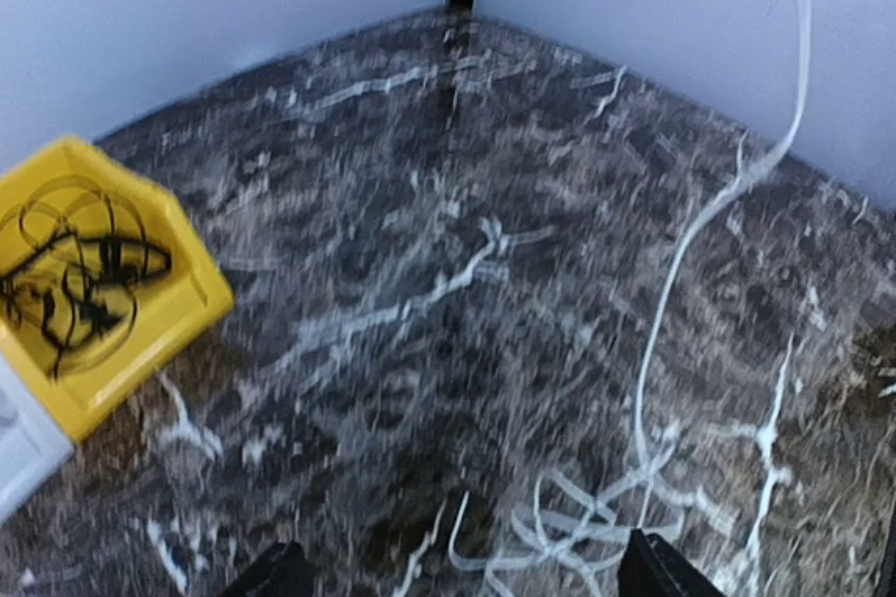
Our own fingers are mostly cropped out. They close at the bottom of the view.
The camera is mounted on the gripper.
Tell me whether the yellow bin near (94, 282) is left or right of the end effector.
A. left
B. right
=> A
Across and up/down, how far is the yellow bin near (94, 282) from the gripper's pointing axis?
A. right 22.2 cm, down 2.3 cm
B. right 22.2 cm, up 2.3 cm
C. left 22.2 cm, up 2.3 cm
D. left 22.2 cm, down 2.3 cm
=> D
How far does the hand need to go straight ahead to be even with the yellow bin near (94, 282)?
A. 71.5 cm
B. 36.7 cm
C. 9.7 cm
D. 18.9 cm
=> D
